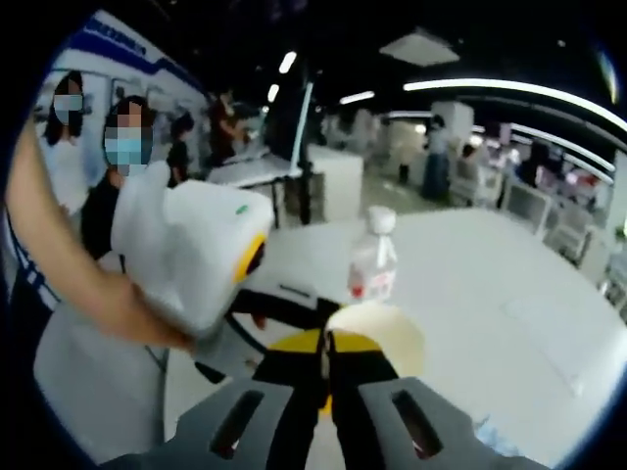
[request] How far off is the surface at (323,310) from whoever took this picture in centimetres? Just the number.
[reply] 15.6
[request] Can you tell if the surface at (291,276) is more than 20 centimeters away from the camera? Return a boolean.
[reply] true
[request] Depth-wise, which is further back, the surface at (351,225) or the surface at (250,243)?
[reply] surface at (351,225)
[request] Depth-wise, which is further back, the surface at (499,295) or the surface at (333,319)?
[reply] surface at (499,295)
